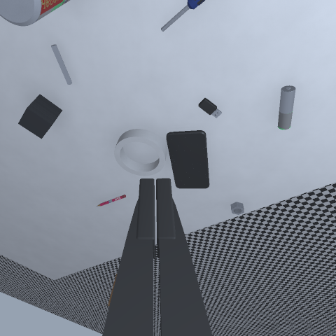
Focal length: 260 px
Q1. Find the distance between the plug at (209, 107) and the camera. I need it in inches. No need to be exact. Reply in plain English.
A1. From the lens, the plug at (209, 107) is about 16 inches away.

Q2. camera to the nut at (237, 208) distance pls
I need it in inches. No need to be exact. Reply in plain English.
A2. By my estimate, the nut at (237, 208) is 22 inches from the camera.

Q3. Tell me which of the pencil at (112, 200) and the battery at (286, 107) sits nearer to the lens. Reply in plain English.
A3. Between the pencil at (112, 200) and the battery at (286, 107), the lens is nearest to the battery.

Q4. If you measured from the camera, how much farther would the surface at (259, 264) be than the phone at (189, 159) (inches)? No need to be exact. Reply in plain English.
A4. Seen from the camera, the surface at (259, 264) lies further off than the phone at (189, 159) by about 64 inches.

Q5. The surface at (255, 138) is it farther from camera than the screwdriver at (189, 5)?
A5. Yes.

